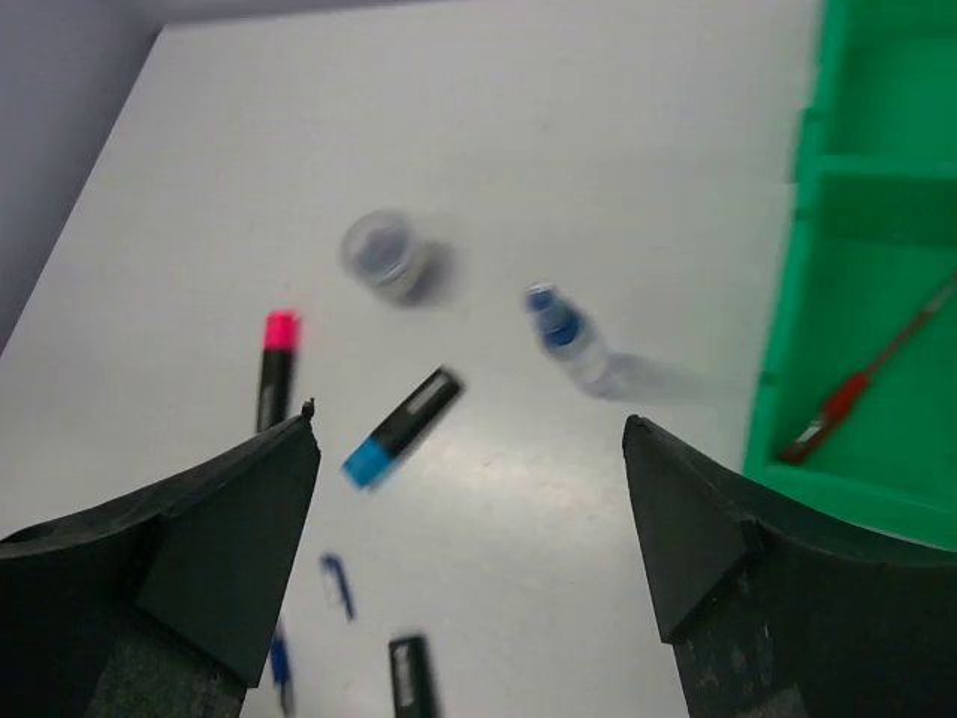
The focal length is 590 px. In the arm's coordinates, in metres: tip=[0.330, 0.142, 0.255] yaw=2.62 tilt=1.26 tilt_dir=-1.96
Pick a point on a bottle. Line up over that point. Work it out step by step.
Bottle: at (573, 341)
Going straight down, the gripper lands at: (634, 515)
Offset right in the image ≈ -0.009 m
Offset up in the image ≈ 0.080 m
Image right, in the arm's axes = (cos(yaw), sin(yaw)) = (cos(2.62), sin(2.62)) = (-0.867, 0.498)
Image up, in the arm's axes = (-sin(yaw), cos(yaw)) = (-0.498, -0.867)
Move = offset right × image right + offset up × image up = -0.009 × (-0.867, 0.498) + 0.080 × (-0.498, -0.867) = (-0.032, -0.074) m
Target = tip + move = (0.330, 0.142) + (-0.032, -0.074) = (0.298, 0.068) m
Length of the move = √((-0.032)² + (-0.074)²) = 0.081 m
Lined up to begin with (within 0.02 m)? 0.081 ≥ 0.02, so no
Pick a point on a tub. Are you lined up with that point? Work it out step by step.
Tub: at (385, 247)
Going straight down, the gripper lands at: (634, 515)
Offset right in the image ≈ -0.154 m
Offset up in the image ≈ 0.187 m
Image right, in the arm's axes = (cos(yaw), sin(yaw)) = (cos(2.62), sin(2.62)) = (-0.867, 0.498)
Image up, in the arm's axes = (-sin(yaw), cos(yaw)) = (-0.498, -0.867)
Move = offset right × image right + offset up × image up = -0.154 × (-0.867, 0.498) + 0.187 × (-0.498, -0.867) = (0.040, -0.239) m
Target = tip + move = (0.330, 0.142) + (0.040, -0.239) = (0.370, -0.097) m
Length of the move = √(0.040² + (-0.239)²) = 0.242 m
Lined up (within 0.02 m)? 0.242 ≥ 0.02, so no
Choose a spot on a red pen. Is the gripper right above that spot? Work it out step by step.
Red pen: at (839, 403)
Going straight down, the gripper lands at: (634, 515)
Offset right in the image ≈ 0.120 m
Offset up in the image ≈ 0.055 m
Image right, in the arm's axes = (cos(yaw), sin(yaw)) = (cos(2.62), sin(2.62)) = (-0.867, 0.498)
Image up, in the arm's axes = (-sin(yaw), cos(yaw)) = (-0.498, -0.867)
Move = offset right × image right + offset up × image up = 0.120 × (-0.867, 0.498) + 0.055 × (-0.498, -0.867) = (-0.131, 0.012) m
Target = tip + move = (0.330, 0.142) + (-0.131, 0.012) = (0.199, 0.154) m
Length of the move = √((-0.131)² + 0.012²) = 0.132 m
Lined up (within 0.02 m)? 0.132 ≥ 0.02, so no
